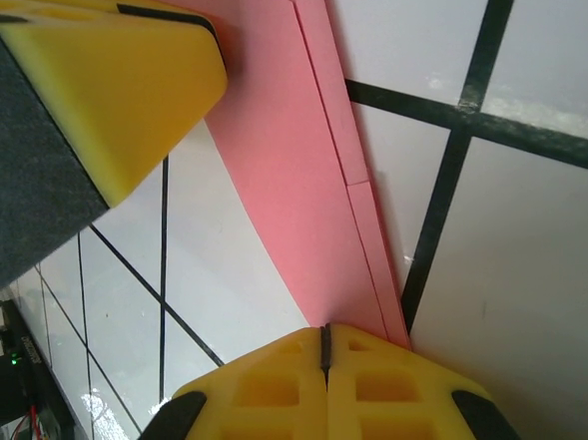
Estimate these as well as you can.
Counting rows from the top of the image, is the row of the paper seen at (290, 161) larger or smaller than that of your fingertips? smaller
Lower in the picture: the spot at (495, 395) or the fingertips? the spot at (495, 395)
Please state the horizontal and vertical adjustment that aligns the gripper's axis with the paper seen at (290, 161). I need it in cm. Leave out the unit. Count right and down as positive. -0.9, -4.0
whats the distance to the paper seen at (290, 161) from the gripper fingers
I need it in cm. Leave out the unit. 4.6
